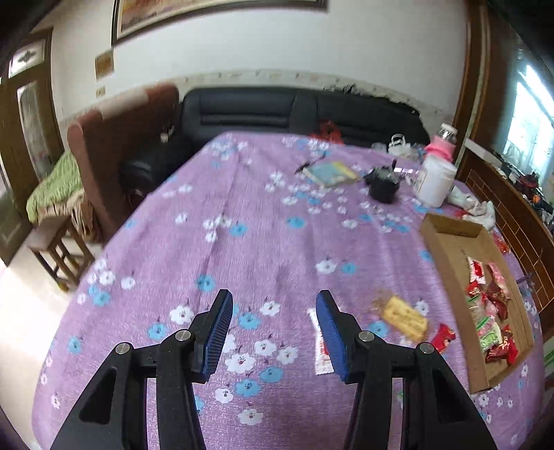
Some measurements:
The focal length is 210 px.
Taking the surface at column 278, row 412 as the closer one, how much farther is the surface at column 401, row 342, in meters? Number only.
0.044
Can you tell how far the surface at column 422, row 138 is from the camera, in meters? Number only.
1.147
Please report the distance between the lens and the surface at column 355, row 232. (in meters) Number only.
0.314
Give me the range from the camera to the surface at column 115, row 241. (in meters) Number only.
0.264
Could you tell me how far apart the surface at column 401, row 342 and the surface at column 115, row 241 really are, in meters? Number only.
0.415
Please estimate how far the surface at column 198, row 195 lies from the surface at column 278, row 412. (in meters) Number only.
0.343
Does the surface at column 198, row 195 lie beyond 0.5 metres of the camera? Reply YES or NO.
NO
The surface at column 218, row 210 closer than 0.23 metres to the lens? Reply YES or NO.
NO
